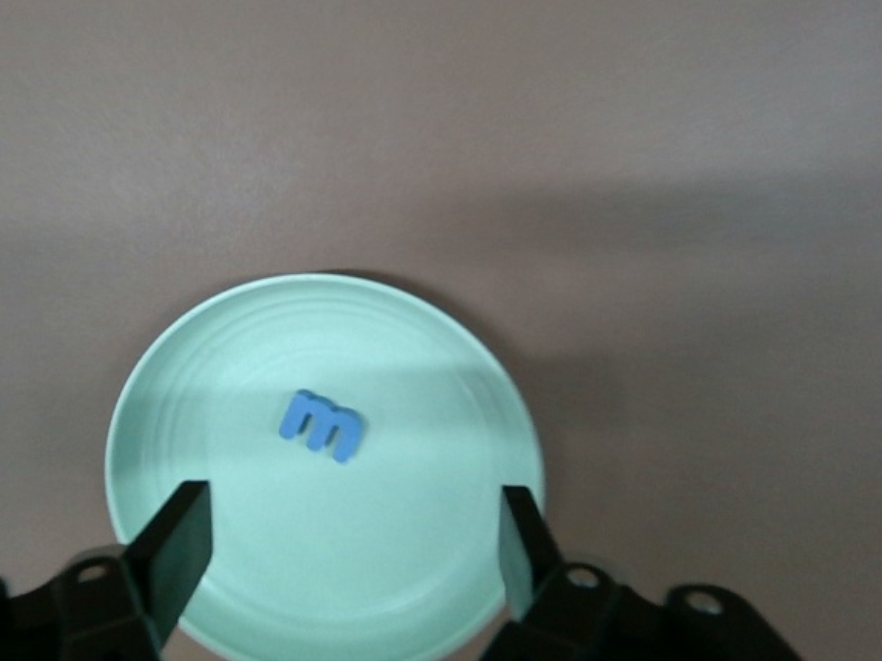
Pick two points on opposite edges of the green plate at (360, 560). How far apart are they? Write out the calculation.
True span ≈ 19.8 cm
Edge pixels: (107, 467), (541, 467)
Span in the image = 541 - 107 = 434 px
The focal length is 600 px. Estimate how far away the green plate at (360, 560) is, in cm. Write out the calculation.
Distance from the camera = focal length × true span / span in the image = 600 × 19.8 / 434 = 27.4 cm
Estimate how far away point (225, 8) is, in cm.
26.5
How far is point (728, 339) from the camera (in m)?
0.28
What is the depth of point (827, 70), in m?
0.26
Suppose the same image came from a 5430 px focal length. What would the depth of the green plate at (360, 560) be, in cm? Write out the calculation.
Distance from the camera = focal length × true span / span in the image = 5430 × 19.8 / 434 = 247.7 cm
